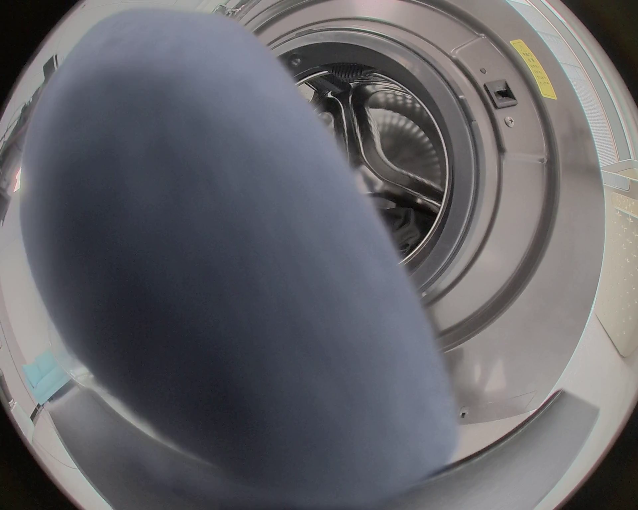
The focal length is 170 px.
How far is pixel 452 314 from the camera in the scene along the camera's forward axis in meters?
0.130

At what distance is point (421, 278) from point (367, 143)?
0.350m

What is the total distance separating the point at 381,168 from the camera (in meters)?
0.354

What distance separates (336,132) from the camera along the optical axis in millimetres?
383

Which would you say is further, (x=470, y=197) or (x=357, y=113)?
(x=357, y=113)

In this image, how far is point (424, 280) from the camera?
0.135m

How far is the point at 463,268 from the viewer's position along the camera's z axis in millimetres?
115

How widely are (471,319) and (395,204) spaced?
0.314m

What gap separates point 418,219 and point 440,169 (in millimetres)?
205

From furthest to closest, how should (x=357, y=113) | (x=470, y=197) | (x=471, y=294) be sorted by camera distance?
(x=357, y=113)
(x=471, y=294)
(x=470, y=197)

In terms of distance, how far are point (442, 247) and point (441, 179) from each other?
0.311m

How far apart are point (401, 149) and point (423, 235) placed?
251 millimetres

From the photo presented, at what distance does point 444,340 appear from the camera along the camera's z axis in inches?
5.52

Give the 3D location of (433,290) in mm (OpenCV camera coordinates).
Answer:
(100, 32, 133)

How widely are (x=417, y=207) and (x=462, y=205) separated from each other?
11.56 inches

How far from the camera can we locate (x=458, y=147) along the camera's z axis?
0.290 feet

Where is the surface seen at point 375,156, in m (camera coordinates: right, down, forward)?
(0.126, -0.222, 0.351)

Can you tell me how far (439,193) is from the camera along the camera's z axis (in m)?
0.327

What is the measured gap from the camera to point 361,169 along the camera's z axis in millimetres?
373

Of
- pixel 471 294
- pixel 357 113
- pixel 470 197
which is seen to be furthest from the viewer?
pixel 357 113

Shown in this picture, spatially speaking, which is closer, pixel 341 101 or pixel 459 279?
pixel 459 279

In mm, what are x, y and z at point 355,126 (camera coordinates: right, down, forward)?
(85, -305, 349)

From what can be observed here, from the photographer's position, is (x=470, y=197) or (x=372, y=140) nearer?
(x=470, y=197)
